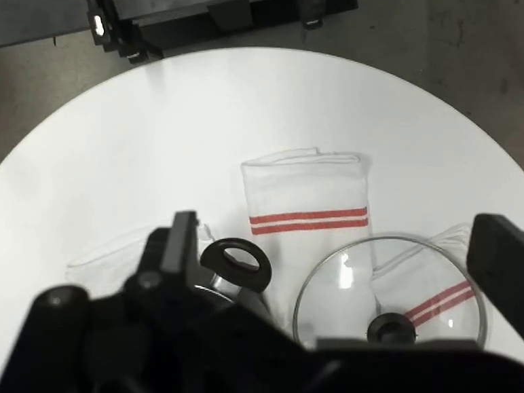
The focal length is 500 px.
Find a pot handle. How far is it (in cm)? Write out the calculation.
Position in the image: (253, 275)
Endpoints: (208, 246), (271, 277)
Size in pixels = √((271 - 208)² + (277 - 246)²) = 70 px
Real size ≈ 8.1 cm
Depth = focal length · real size / size in pixels = 500 · 8.1 / 70 = 57.9 cm
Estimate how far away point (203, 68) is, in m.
0.66
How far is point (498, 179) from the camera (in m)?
0.63
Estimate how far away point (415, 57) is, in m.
1.34
